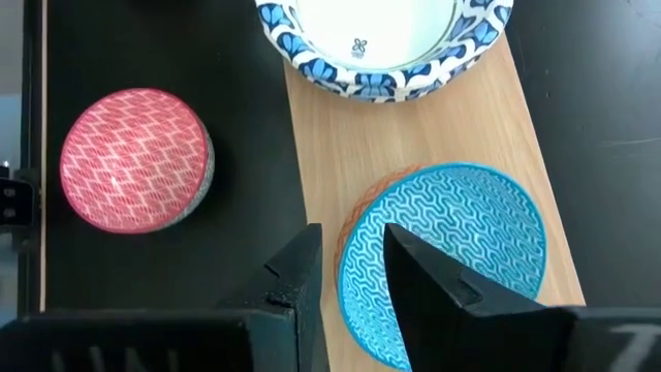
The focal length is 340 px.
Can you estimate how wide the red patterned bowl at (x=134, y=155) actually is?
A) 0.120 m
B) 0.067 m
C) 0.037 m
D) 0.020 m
A
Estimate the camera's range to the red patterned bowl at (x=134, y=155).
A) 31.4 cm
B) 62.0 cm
A
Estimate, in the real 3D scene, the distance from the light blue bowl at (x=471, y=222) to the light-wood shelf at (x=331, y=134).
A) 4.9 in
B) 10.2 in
A
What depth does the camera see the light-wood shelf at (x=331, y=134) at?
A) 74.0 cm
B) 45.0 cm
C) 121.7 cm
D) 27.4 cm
D
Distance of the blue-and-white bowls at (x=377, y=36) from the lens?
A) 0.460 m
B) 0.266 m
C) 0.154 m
B
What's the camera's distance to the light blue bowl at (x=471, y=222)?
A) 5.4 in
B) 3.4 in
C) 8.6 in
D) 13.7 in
C
